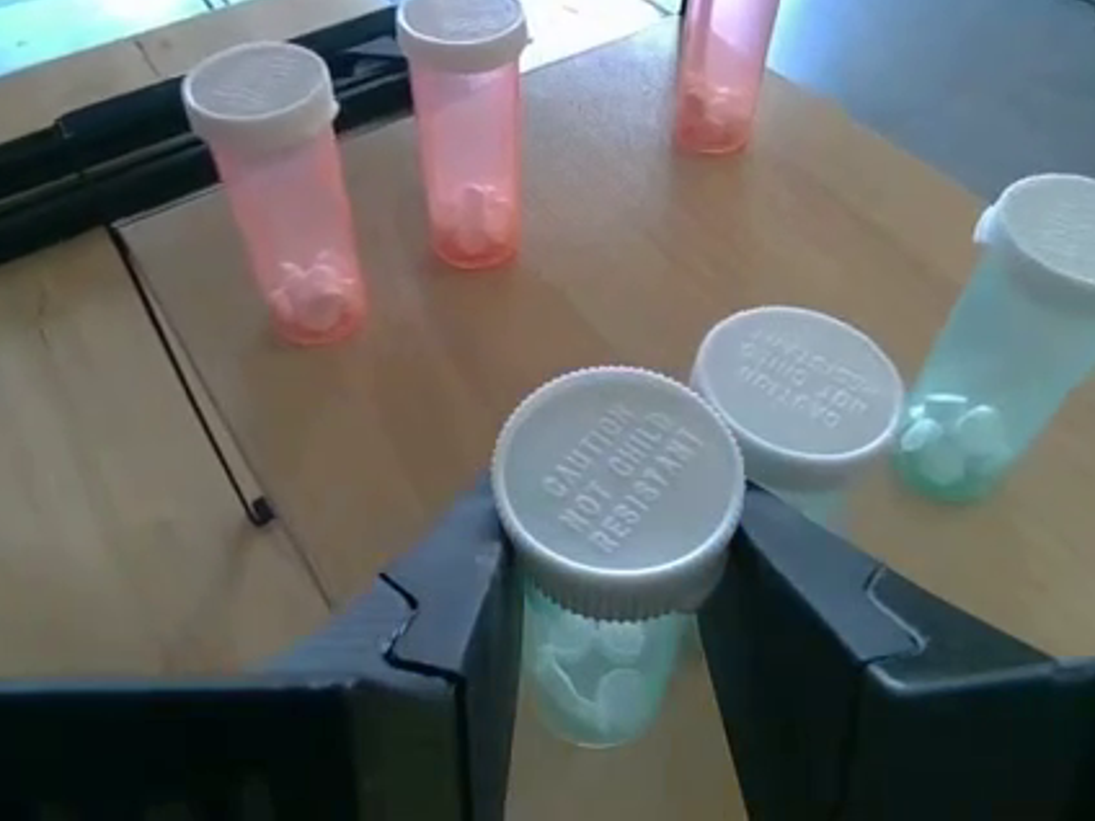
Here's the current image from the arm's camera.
**Any idea how wide the white cap @ (615, 458) is?**
2.6 cm

**Measure how far the pink bottle @ (262, 107) and the white cap @ (615, 458) are from each other.**
10.1 cm

**What depth does the camera see the pink bottle @ (262, 107) at?**
15.2 cm

**i need the depth for the white cap @ (615, 458)**
9.1 cm

